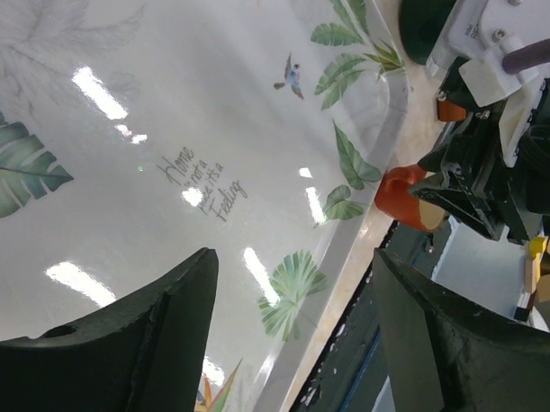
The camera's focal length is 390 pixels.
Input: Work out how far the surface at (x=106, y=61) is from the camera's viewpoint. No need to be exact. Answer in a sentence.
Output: The surface at (x=106, y=61) lies at roughly 20 centimetres from the camera.
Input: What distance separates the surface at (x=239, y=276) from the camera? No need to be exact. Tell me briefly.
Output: The surface at (x=239, y=276) sits 27 centimetres from the camera.
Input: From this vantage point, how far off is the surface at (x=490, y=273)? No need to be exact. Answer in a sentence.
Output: The estimated depth of the surface at (x=490, y=273) from the camera is 64 centimetres.
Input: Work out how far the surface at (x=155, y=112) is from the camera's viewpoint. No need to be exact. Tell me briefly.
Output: The surface at (x=155, y=112) sits 22 centimetres from the camera.
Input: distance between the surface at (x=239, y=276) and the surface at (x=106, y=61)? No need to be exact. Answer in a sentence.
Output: The straight-line distance between the surface at (x=239, y=276) and the surface at (x=106, y=61) is 15 centimetres.
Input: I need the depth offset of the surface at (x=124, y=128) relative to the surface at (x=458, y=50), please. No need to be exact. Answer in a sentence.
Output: Along the optical axis, the surface at (x=124, y=128) is offset behind the surface at (x=458, y=50) by 5 centimetres.
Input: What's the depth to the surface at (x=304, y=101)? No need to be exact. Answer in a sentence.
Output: From where the picture was taken, the surface at (x=304, y=101) is about 30 centimetres away.
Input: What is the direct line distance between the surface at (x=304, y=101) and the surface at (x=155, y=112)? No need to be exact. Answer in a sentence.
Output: The vector from the surface at (x=304, y=101) to the surface at (x=155, y=112) has a length of 12 centimetres.
